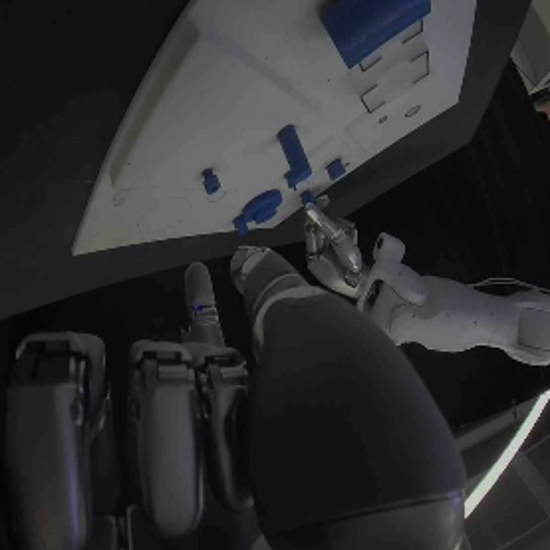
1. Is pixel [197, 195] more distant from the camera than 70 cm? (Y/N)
N.
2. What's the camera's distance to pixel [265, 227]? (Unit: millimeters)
531 mm.
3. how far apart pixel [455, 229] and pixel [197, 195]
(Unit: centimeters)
137.1 cm.
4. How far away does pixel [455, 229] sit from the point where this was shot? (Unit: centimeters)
119.7 cm.
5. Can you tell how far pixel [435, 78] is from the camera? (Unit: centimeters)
24.5 cm.
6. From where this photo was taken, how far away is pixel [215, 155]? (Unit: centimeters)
20.7 cm.
